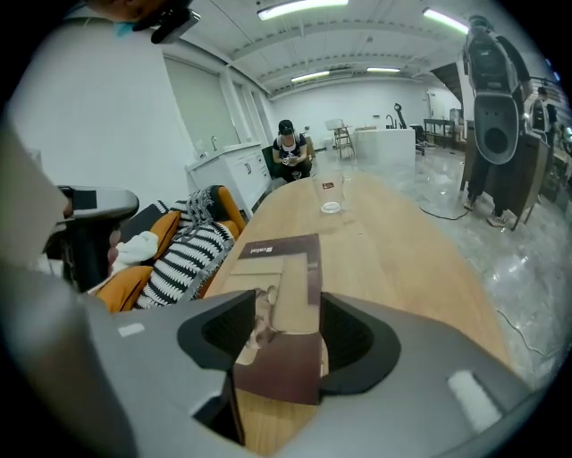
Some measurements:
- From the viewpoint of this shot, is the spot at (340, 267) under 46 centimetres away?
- Yes.
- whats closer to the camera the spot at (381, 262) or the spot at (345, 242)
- The spot at (381, 262).
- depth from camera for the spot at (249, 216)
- About 130.1 centimetres.
